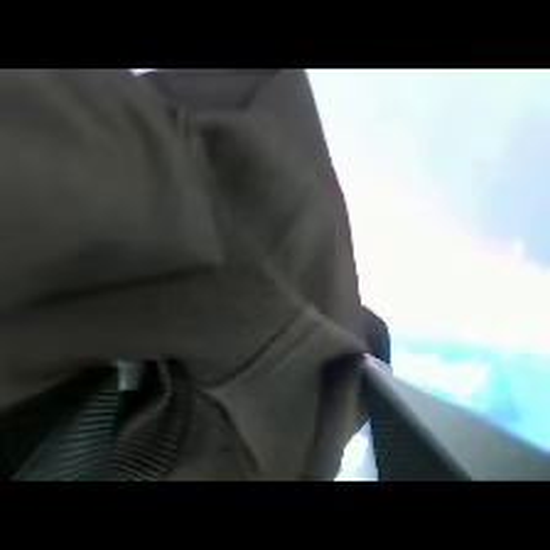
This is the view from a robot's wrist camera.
Looking through the camera, the spot at pixel (504, 246) is about 28.8 cm away.
The photo places the spot at pixel (408, 283) at a depth of 29.4 cm.
From where the picture was taken, the spot at pixel (460, 158) is about 27.7 cm away.
The spot at pixel (450, 340) has a depth from the camera of 30.3 cm.
The distance from the camera to the spot at pixel (477, 298) is 29.6 cm.
The actual distance between the spot at pixel (450, 340) and the spot at pixel (477, 298) is close to 2.6 cm.
